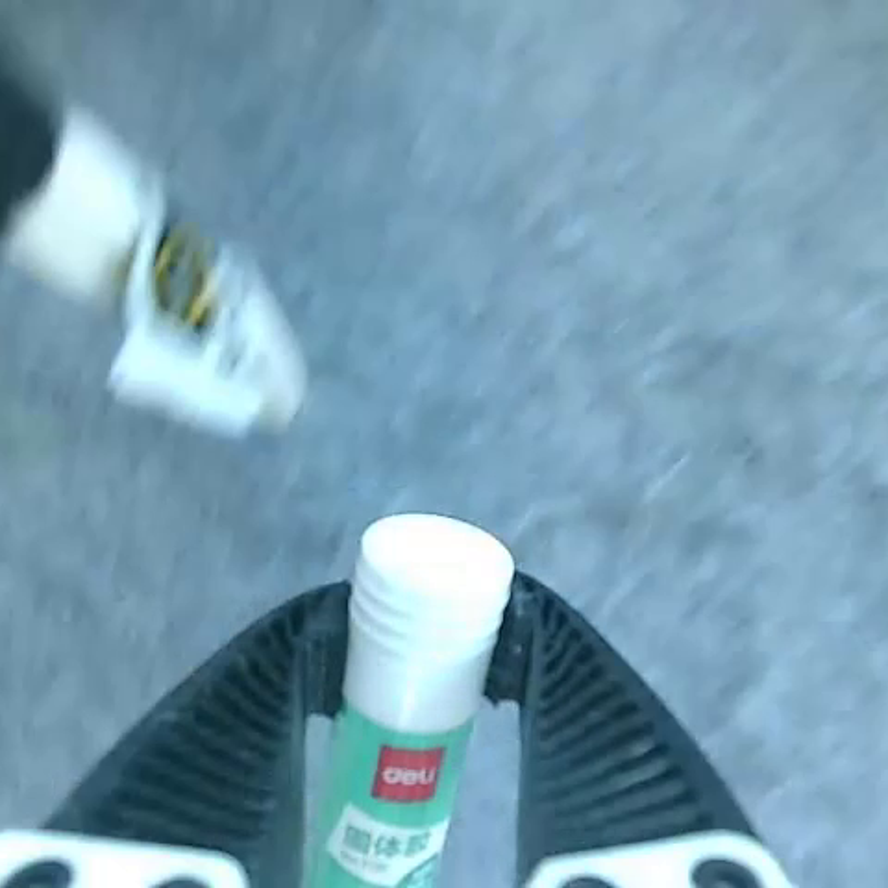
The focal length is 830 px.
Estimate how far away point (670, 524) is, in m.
0.192
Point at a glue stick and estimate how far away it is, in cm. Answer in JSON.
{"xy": [430, 592], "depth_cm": 11.4}
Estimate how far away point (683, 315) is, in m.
0.194
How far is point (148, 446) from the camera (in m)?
0.209
